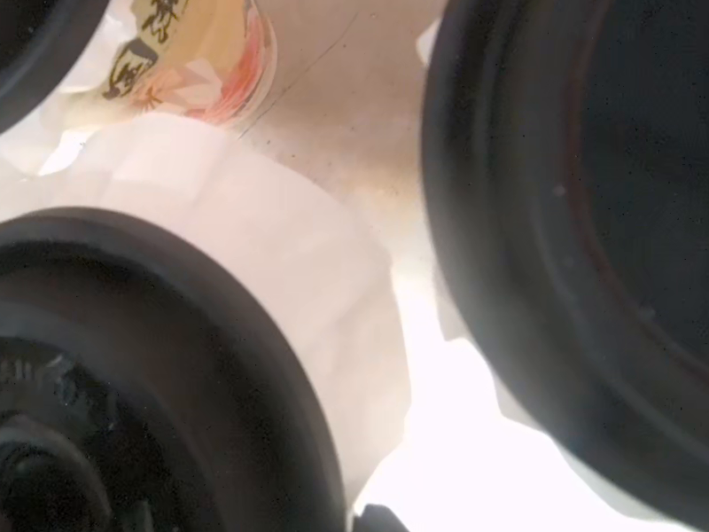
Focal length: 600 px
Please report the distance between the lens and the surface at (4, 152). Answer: 9.9 cm.
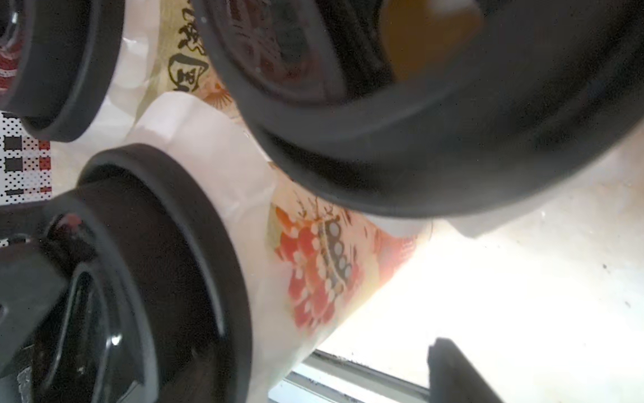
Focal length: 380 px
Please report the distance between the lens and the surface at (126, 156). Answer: 10.2 cm.
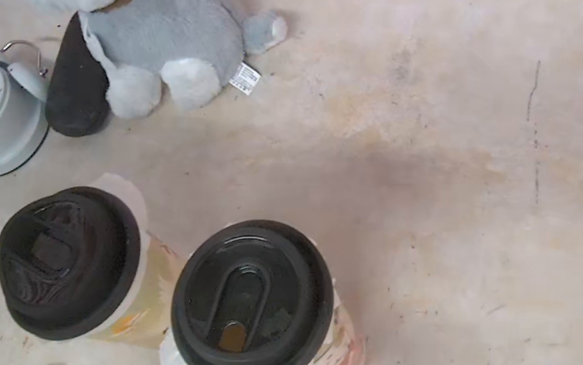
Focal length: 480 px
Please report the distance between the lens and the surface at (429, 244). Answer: 42.8 cm.
